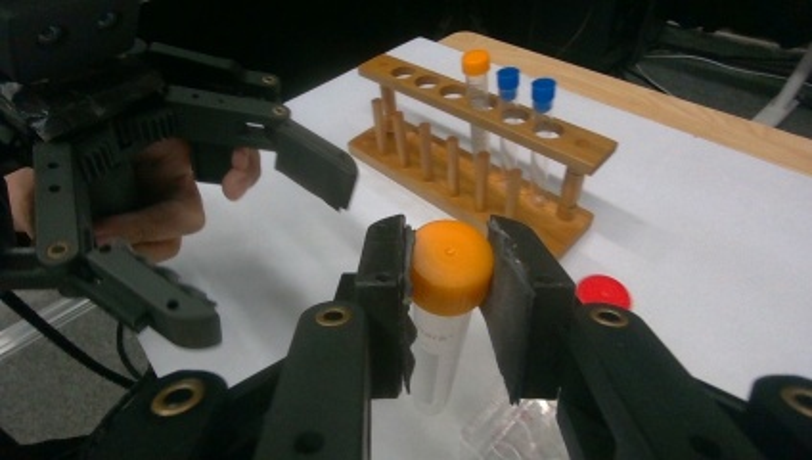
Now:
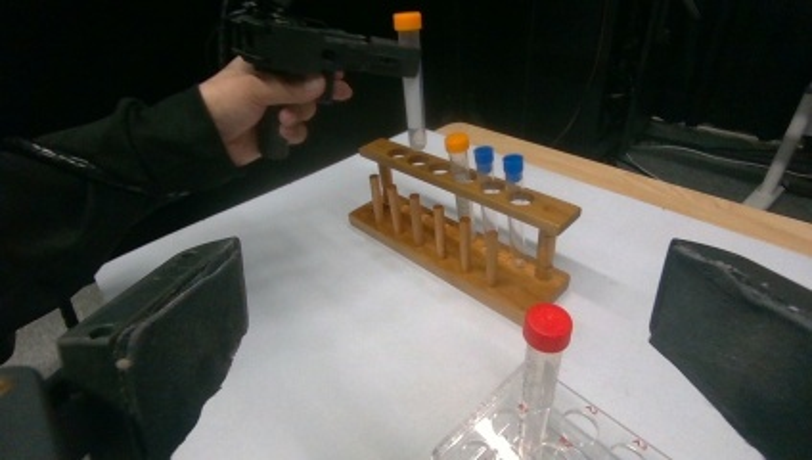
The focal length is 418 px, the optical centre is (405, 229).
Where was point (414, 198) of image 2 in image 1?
[424, 127]
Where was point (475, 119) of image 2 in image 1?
[478, 25]
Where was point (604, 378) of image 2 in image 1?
hidden
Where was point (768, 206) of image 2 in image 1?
[779, 121]
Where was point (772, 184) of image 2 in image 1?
[788, 98]
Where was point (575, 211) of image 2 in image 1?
[610, 147]
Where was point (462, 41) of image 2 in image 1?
out of view
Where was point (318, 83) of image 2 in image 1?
out of view
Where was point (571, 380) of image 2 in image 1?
hidden
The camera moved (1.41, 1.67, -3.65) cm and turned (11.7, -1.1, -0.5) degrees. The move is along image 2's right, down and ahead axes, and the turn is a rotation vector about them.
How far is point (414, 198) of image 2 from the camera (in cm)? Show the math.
In image 1: (424, 127)
Lens distortion: small
Without the rotation = (424, 127) rotated by (-11.7, 1.1, 0.5) degrees = (432, 214)
Parallax in x = 432 − 414 = 18 px
Pixels from centre = 432 − 405 = 27 px
Depth = (focal length × move right − pixels from centre × move ahead) ÷ parallax = (418 × 1.41 − 27 × (-3.65)) ÷ 18 = (589.38 − (-98.55)) ÷ 18 = 687.93 ÷ 18 = 38.2 cm
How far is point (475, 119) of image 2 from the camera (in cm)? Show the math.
In image 1: (478, 25)
Lens distortion: small
Without the rotation = (478, 25) rotated by (-11.7, 1.1, 0.5) degrees = (482, 122)
Parallax in x = 482 − 475 = 7 px, too small to triangulate
Estimated depth ≈ 183.2 cm
